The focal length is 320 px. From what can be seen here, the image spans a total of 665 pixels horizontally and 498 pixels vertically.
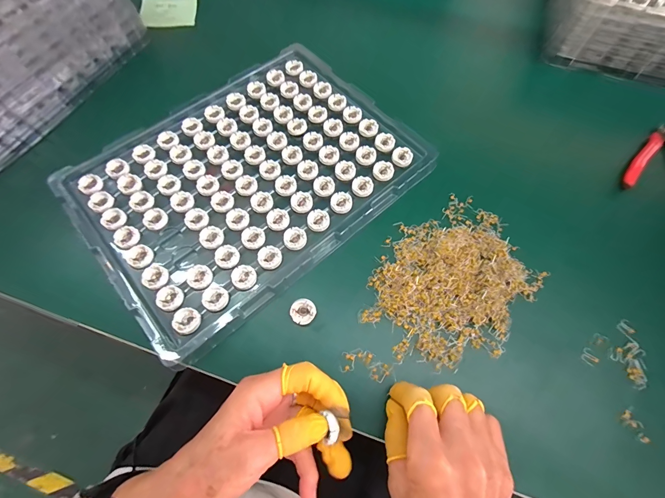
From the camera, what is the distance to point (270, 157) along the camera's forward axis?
36.6 cm

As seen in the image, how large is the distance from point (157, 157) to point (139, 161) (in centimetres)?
1.9

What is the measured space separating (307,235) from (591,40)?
1.508 ft

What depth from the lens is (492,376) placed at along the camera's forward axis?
28.4 centimetres

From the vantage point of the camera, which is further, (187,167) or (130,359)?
(130,359)

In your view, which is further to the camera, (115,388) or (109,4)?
(115,388)

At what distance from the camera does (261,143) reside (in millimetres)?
376

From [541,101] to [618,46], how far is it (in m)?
0.113

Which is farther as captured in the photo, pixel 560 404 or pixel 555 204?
pixel 555 204

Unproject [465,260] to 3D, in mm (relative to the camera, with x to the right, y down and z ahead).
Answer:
(130, 11, 313)

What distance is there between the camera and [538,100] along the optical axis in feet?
1.710

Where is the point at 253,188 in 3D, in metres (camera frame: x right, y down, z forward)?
(-0.086, -0.066, 0.347)

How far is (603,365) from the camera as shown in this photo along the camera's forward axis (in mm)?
288

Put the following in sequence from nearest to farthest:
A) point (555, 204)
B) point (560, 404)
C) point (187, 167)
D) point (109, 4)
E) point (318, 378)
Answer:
point (318, 378) < point (560, 404) < point (187, 167) < point (109, 4) < point (555, 204)

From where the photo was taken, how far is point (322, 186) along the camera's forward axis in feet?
1.143

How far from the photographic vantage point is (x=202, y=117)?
393 mm

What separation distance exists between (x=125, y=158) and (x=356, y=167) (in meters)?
0.265

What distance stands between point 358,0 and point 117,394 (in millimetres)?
1301

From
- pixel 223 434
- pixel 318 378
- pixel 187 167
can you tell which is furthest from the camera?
pixel 187 167

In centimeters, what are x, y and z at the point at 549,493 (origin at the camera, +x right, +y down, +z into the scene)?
(16.3, 18.4, 24.1)

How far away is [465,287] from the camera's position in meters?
0.304

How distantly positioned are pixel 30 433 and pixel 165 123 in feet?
3.723

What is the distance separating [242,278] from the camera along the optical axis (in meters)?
0.305
